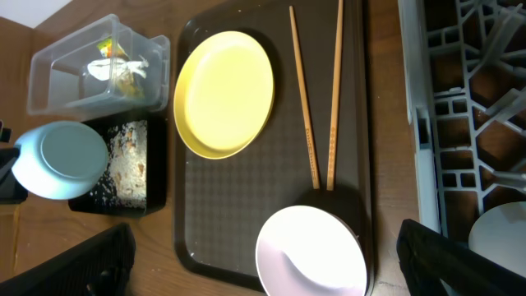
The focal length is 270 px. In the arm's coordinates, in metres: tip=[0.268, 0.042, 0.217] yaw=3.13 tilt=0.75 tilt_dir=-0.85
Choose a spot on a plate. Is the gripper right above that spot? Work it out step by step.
Plate: at (223, 97)
Spot straight below the gripper: (371, 198)
Offset right in the image: about -0.203 m
Offset up in the image: about 0.138 m
Image right, in the arm's axes = (cos(yaw), sin(yaw)) = (cos(3.13), sin(3.13)) = (-1.000, 0.012)
Image up, in the arm's axes = (-sin(yaw), cos(yaw)) = (-0.012, -1.000)
Move = offset right * image right + offset up * image up = -0.203 * (-1.000, 0.012) + 0.138 * (-0.012, -1.000) = (0.201, -0.140) m
Target = tip + move = (0.268, 0.042) + (0.201, -0.140) = (0.469, -0.098) m
Length of the move = sqrt(0.201^2 + (-0.140)^2) = 0.245 m
Lined up (within 0.02 m)? 0.245 >= 0.02, so no
